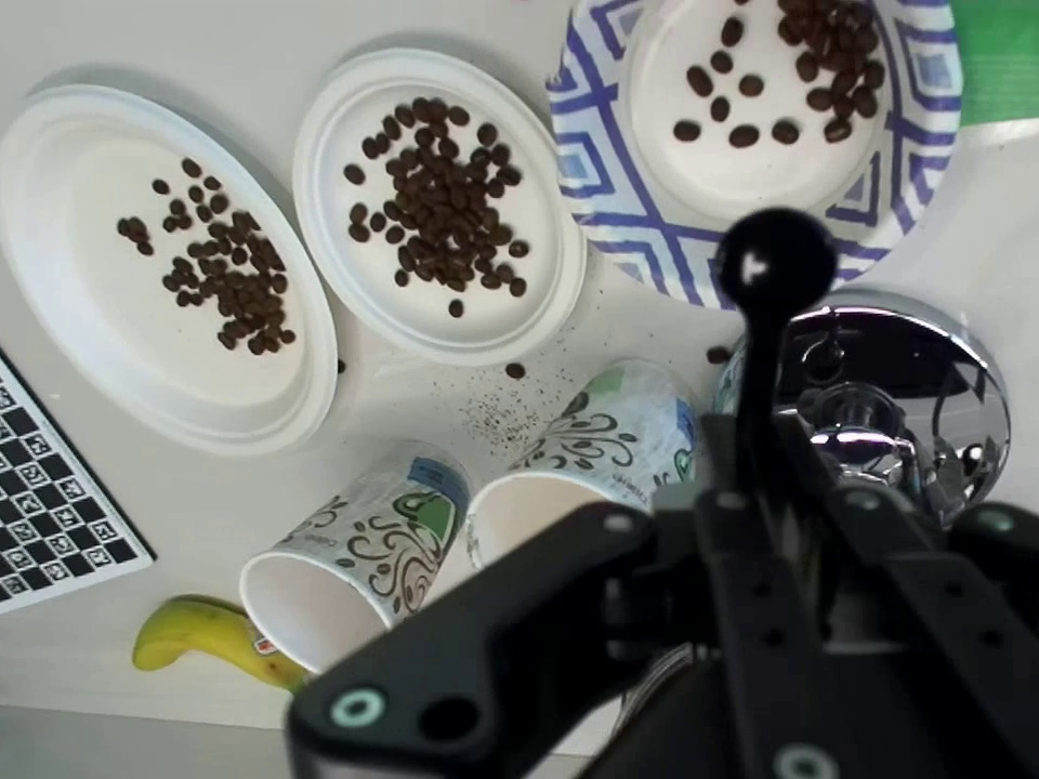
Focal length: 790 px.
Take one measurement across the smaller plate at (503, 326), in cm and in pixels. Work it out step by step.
Physical span: about 14.8 cm
Edges: (383, 51), (484, 363)
Span in the image = sqrt((484 - 383)^2 + (363 - 51)^2) = 328 px
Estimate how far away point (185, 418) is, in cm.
50.0
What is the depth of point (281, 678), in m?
0.61
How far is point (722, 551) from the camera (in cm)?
10.8
